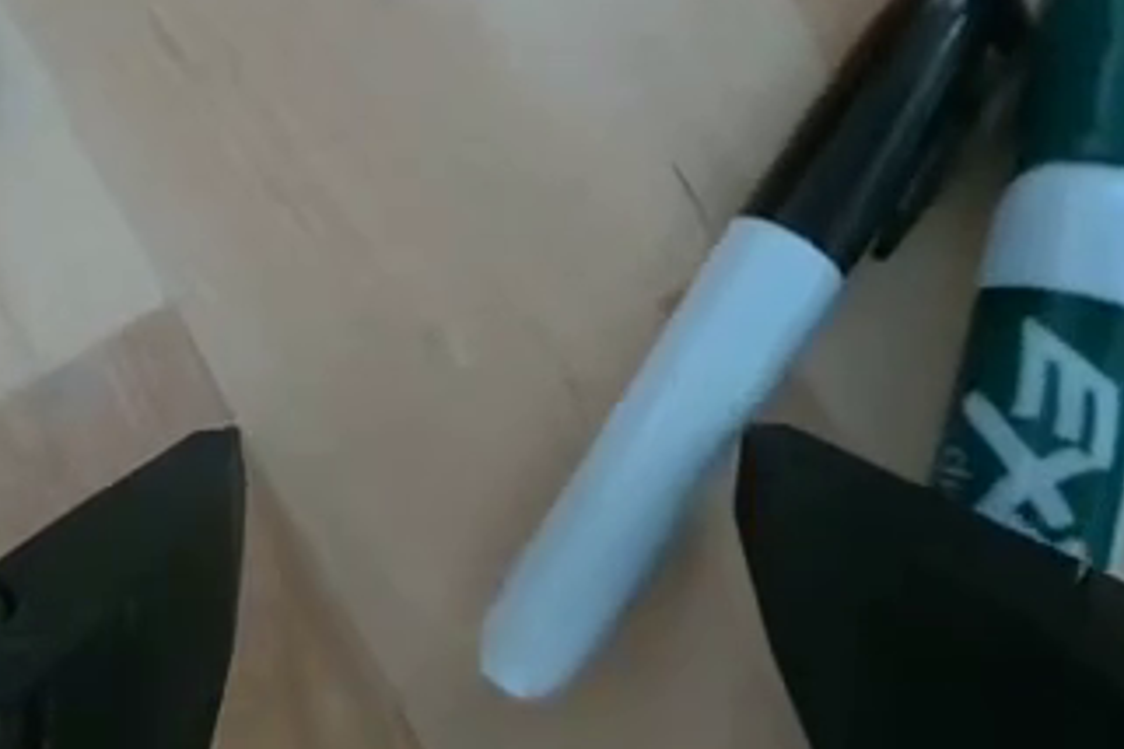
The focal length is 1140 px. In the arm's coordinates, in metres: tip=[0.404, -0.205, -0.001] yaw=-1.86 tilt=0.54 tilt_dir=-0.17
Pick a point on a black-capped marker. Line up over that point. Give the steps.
Black-capped marker: pixel (744, 313)
Going straight down, the gripper lands at: (503, 485)
Offset right in the picture ≈ 0.023 m
Offset up in the picture ≈ 0.016 m
Picture right, in the arm's axes = (cos(yaw), sin(yaw)) = (cos(-1.86), sin(-1.86)) = (-0.285, -0.958)
Picture up, in the arm's axes = (-sin(yaw), cos(yaw)) = (0.958, -0.285)
Move = offset right × picture right + offset up × picture up = 0.023 × (-0.285, -0.958) + 0.016 × (0.958, -0.285) = (0.009, -0.027) m
New position = tip + move = (0.404, -0.205) + (0.009, -0.027) = (0.413, -0.232) m
Length of the move = √(0.009² + (-0.027)²) = 0.028 m
Lined up to begin with (within 0.02 m)? 0.028 ≥ 0.02, so no
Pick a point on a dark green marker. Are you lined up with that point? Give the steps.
Dark green marker: pixel (1076, 246)
Going straight down, the gripper lands at: (503, 485)
Offset right in the picture ≈ 0.053 m
Offset up in the picture ≈ 0.021 m
Picture right, in the arm's axes = (cos(yaw), sin(yaw)) = (cos(-1.86), sin(-1.86)) = (-0.285, -0.958)
Picture up, in the arm's axes = (-sin(yaw), cos(yaw)) = (0.958, -0.285)
Move = offset right × picture right + offset up × picture up = 0.053 × (-0.285, -0.958) + 0.021 × (0.958, -0.285) = (0.005, -0.057) m
New position = tip + move = (0.404, -0.205) + (0.005, -0.057) = (0.409, -0.262) m
Length of the move = √(0.005² + (-0.057)²) = 0.057 m
Lined up (within 0.02 m)? 0.057 ≥ 0.02, so no
